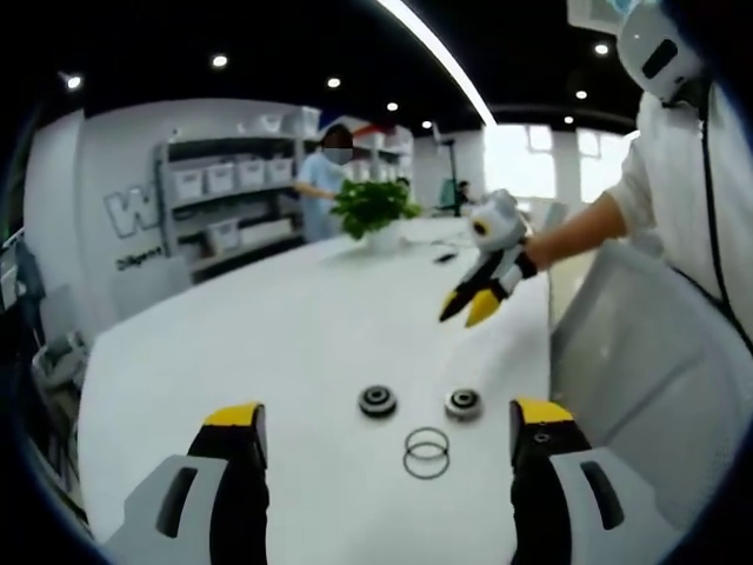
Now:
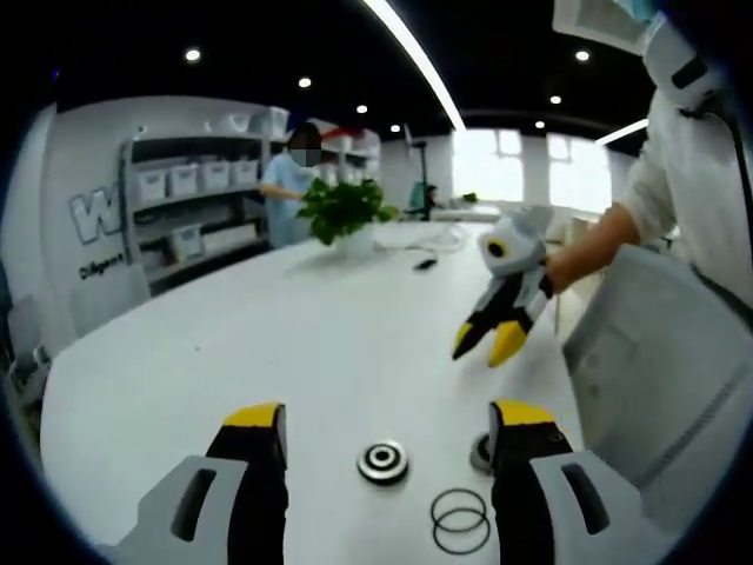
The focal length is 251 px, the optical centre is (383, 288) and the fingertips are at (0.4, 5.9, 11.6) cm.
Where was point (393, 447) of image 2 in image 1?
[385, 388]
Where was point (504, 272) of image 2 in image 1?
[488, 249]
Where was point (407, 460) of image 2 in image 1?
[395, 399]
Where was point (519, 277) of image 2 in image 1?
[500, 253]
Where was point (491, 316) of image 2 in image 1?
[474, 286]
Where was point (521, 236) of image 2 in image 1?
[502, 217]
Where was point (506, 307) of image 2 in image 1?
[485, 278]
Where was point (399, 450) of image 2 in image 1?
[389, 391]
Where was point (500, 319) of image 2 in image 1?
[479, 288]
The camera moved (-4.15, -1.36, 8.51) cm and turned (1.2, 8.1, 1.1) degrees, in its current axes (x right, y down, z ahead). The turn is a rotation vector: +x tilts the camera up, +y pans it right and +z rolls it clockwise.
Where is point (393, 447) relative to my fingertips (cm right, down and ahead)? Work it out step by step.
Match in image 1: (385, 388)
Lens distortion: too large to triangulate
Depth by eye ≈ 18.5 cm
Right of the camera ≈ 0.9 cm
Down from the camera ≈ 13.6 cm
Offset = (right, down, depth) - fingertips = (0.9, 13.6, 18.5) - (0.4, 5.9, 11.6) = (0.5, 7.7, 6.9) cm
Is that point where the fingertips would close? no
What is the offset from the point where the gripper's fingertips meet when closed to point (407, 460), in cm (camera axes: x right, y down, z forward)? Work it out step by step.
Match in image 1: (395, 399)
Lens distortion: too large to triangulate
Depth by eye ≈ 17.6 cm
Right of the camera ≈ 2.1 cm
Down from the camera ≈ 14.6 cm
Offset = (right, down, depth) - fingertips = (2.1, 14.6, 17.6) - (0.4, 5.9, 11.6) = (1.7, 8.7, 6.0) cm
Is that point where the fingertips would close? no
